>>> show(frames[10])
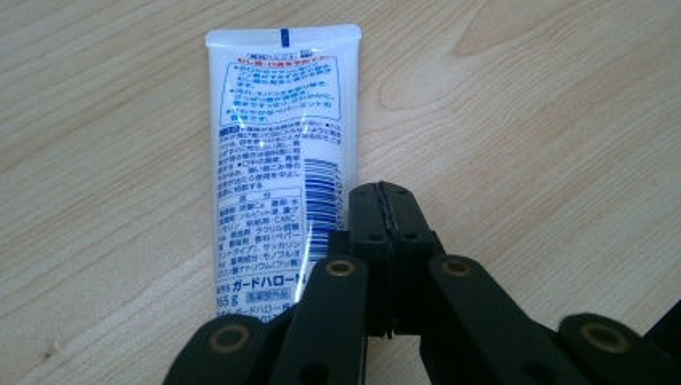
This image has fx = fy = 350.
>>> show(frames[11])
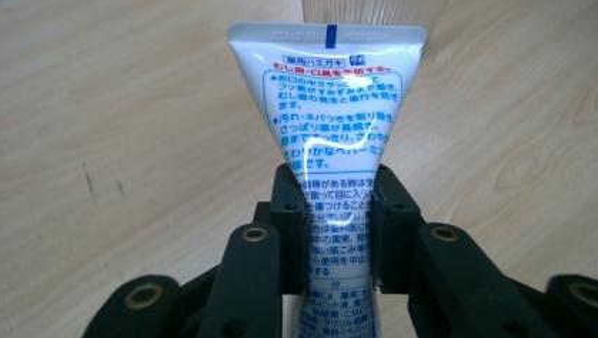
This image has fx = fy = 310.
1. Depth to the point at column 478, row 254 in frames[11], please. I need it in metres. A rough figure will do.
Approx. 0.06m.
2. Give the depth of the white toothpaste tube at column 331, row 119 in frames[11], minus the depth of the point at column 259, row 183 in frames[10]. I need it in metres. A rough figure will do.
-0.02m.
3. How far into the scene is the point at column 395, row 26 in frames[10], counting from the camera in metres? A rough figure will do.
Approx. 0.15m.
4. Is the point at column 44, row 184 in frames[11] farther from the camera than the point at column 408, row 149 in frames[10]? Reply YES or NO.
YES.
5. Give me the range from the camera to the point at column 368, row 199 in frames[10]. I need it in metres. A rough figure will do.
Approx. 0.10m.
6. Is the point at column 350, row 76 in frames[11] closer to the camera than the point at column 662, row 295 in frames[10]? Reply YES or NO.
YES.
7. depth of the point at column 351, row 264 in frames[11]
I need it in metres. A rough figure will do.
Approx. 0.09m.
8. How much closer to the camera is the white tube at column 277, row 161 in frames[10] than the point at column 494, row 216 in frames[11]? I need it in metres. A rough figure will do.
0.11m.
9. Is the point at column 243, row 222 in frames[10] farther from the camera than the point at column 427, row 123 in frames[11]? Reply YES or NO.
NO.
